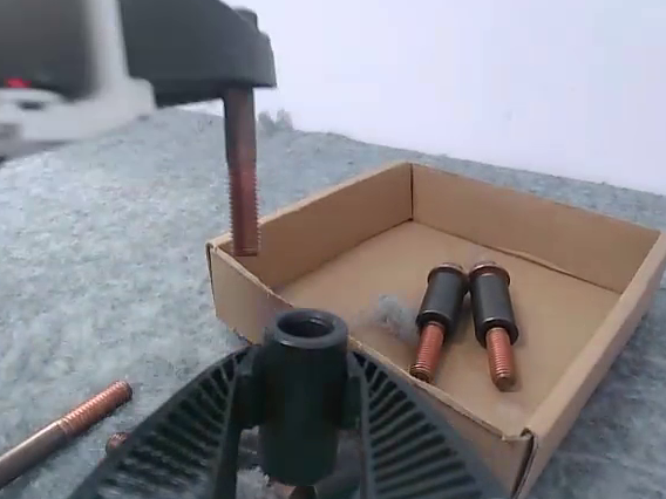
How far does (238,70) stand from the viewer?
0.125m

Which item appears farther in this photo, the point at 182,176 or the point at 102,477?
the point at 182,176

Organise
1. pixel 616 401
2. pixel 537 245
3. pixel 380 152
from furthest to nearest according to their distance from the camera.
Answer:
pixel 380 152 → pixel 537 245 → pixel 616 401

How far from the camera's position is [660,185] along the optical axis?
36.9 centimetres

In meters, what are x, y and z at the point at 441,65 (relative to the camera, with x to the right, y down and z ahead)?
(0.084, -0.144, 0.413)

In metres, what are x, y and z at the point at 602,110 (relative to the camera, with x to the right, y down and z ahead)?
(0.187, -0.096, 0.368)

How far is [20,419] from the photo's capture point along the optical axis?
201 mm

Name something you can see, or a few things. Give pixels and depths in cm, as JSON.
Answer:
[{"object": "bench", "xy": [66, 309], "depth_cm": 26.1}, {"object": "upright sleeve", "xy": [303, 409], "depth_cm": 10.9}, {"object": "loose bolt", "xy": [48, 437], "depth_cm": 18.4}]

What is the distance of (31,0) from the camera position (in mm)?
84

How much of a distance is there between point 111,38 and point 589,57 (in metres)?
0.352

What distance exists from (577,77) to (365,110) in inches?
6.73

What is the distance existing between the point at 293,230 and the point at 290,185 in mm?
142

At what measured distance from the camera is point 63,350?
23.5 cm

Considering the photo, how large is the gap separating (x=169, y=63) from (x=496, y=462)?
133 mm

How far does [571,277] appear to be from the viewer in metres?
0.275

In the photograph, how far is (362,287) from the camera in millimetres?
267

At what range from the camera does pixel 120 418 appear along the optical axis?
0.199 meters
